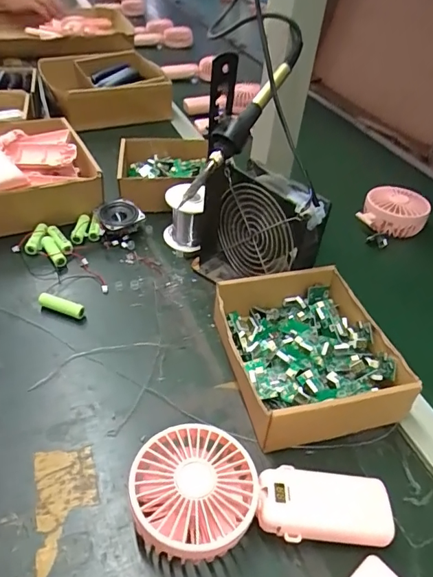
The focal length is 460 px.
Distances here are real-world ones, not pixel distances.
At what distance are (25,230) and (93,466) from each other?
0.337 meters

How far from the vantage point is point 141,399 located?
16.47 inches

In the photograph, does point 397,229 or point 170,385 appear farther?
point 397,229

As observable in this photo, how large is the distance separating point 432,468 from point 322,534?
123 millimetres

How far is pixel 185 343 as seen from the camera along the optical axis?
46.7 centimetres

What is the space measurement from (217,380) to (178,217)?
0.228m

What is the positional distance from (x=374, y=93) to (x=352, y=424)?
1.046m

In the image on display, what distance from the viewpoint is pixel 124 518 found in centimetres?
33.8

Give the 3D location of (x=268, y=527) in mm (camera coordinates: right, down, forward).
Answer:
(36, 166, 321)

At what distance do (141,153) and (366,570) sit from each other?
0.603m

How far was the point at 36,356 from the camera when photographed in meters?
0.444

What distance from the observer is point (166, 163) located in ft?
2.281

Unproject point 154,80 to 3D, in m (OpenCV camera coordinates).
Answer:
(-0.111, -0.371, 0.826)

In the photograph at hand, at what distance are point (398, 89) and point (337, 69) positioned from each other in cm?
18.8

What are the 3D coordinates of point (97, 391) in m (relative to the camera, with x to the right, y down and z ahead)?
(-0.107, 0.094, 0.419)

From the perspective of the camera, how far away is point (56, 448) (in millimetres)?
375

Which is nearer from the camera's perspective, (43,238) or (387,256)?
(43,238)

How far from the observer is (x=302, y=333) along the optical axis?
1.495 feet

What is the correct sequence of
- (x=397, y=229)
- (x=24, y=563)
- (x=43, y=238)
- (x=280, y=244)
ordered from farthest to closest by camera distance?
1. (x=397, y=229)
2. (x=43, y=238)
3. (x=280, y=244)
4. (x=24, y=563)

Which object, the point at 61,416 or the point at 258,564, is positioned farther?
the point at 61,416

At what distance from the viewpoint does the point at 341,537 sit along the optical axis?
1.055 ft

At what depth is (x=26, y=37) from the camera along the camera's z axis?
1.182 m

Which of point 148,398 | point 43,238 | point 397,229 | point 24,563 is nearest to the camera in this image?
point 24,563
